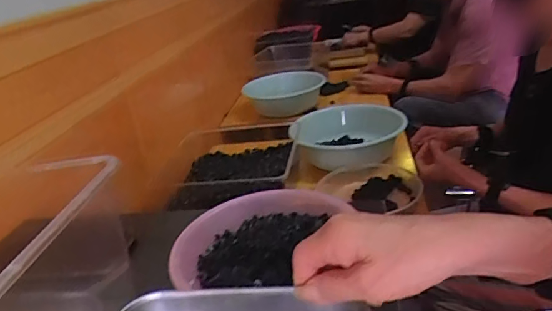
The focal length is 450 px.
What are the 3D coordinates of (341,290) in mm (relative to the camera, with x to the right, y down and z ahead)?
(46, 95, 318)

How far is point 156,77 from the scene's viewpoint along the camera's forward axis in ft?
5.87

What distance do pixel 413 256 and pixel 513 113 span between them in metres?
0.72

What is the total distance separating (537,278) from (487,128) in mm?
826

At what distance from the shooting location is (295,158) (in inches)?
47.59

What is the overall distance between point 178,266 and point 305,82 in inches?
57.90

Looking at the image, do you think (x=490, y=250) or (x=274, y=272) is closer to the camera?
(x=490, y=250)

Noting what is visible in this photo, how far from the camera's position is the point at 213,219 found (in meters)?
0.52

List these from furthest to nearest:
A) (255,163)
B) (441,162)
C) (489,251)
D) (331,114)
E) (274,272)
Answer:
1. (331,114)
2. (255,163)
3. (441,162)
4. (274,272)
5. (489,251)

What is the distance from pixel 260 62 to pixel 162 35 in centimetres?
67.9

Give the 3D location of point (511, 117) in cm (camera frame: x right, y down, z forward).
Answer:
(46.9, -7.7, 90.1)

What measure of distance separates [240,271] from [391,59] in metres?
2.37

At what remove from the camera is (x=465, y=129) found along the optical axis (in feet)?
3.35

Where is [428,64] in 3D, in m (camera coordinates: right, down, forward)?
(0.643, -0.384, 1.909)

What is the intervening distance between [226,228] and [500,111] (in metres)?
1.50

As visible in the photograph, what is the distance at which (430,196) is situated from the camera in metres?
1.39

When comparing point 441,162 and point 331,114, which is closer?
point 441,162

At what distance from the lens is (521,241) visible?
293 mm

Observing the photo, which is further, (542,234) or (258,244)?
(258,244)

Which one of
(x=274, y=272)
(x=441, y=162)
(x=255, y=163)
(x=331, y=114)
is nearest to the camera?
(x=274, y=272)

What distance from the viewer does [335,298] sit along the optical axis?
1.058ft

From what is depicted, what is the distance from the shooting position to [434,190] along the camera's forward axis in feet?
4.48

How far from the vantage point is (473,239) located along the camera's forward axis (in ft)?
0.98
